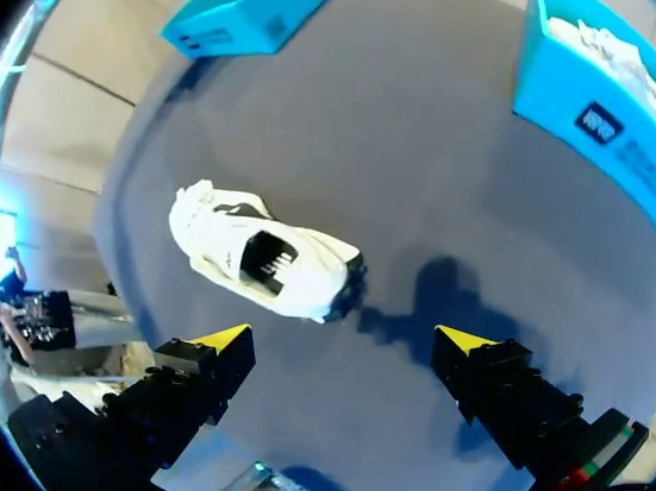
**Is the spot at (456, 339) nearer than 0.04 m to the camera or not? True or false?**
False

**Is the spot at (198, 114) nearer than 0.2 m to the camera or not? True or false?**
False

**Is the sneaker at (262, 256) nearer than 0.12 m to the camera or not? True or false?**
False

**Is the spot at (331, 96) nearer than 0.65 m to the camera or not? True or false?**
True

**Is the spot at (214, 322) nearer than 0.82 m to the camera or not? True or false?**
True

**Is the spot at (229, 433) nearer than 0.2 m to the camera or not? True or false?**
False

